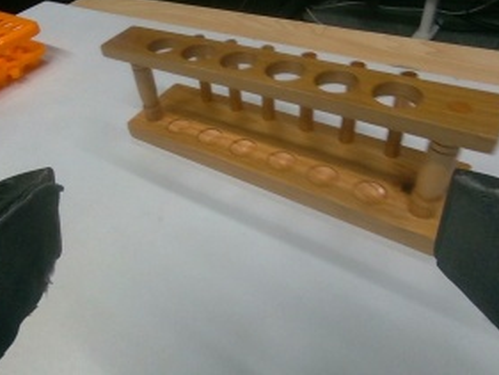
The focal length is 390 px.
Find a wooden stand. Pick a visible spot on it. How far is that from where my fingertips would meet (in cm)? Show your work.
Where the fingertips would meet: pixel (237, 183), depth ≈ 11.2 cm
Wooden stand: pixel (373, 182), depth ≈ 23.9 cm
Forward = object depth - fingertip depth = 23.9 - 11.2 = 12.7 cm
Right of the fingertips ≈ 9.4 cm
Down from the fingertips ≈ 0.6 cm
Total distance = sqrt(forward^2 + right^2 + down^2) = sqrt(12.7^2 + 9.4^2 + 0.6^2) = 15.8 cm
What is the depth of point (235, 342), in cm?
19.5
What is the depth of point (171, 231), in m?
0.252
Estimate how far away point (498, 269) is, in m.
0.070
